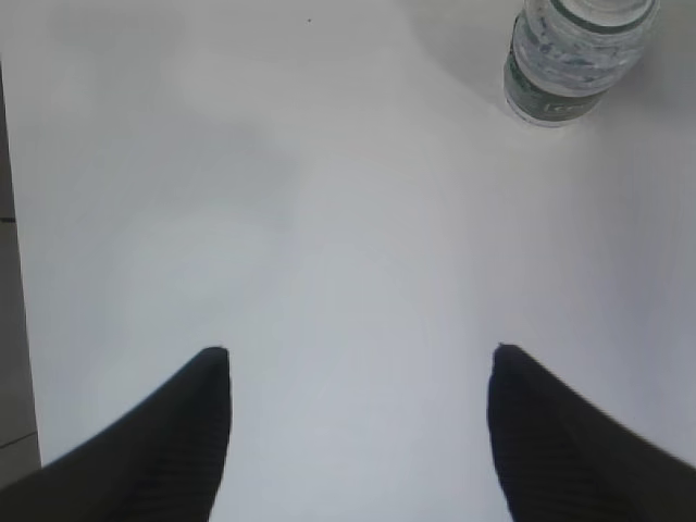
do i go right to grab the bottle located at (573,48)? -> Yep.
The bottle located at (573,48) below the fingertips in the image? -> Nope.
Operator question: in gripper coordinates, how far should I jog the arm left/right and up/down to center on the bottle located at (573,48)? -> 92 millimeters right and 68 millimeters up.
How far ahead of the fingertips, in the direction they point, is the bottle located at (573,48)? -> 143 millimeters.
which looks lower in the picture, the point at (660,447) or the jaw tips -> The point at (660,447).
